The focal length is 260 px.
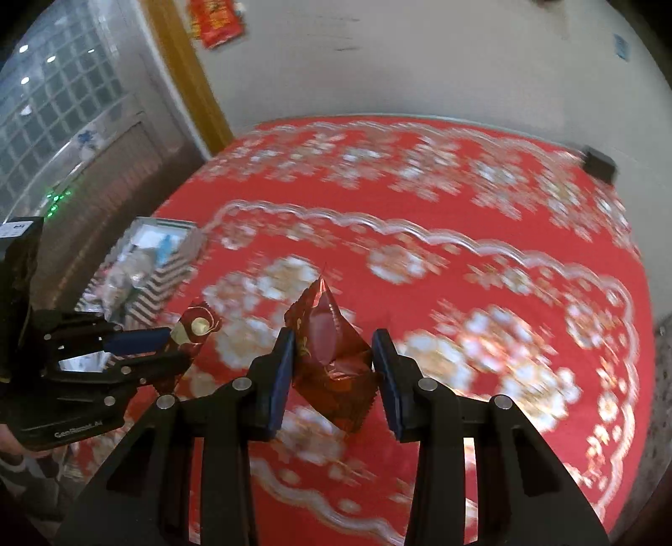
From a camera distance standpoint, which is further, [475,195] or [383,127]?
[383,127]

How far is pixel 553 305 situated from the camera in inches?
6.64

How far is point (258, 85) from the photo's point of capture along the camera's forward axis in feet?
1.76

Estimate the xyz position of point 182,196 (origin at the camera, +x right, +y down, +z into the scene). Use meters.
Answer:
(-0.315, -0.163, 0.460)

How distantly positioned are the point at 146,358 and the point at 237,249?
197 millimetres

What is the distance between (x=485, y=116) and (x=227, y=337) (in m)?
0.56

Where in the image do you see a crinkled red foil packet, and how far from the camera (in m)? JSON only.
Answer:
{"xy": [330, 357], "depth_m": 0.107}

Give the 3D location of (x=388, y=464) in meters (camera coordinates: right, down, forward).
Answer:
(0.038, 0.131, 0.140)

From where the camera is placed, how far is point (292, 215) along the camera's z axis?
0.32 m

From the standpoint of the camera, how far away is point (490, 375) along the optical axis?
158 mm

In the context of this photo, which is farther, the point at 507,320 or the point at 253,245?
the point at 253,245

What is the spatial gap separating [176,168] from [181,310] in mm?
611

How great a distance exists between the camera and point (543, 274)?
18.8 cm

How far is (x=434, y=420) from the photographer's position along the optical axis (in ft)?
0.20

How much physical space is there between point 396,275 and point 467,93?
417 millimetres

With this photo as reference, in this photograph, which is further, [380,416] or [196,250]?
[196,250]

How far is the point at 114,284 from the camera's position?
0.24 meters

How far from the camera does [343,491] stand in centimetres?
13.4
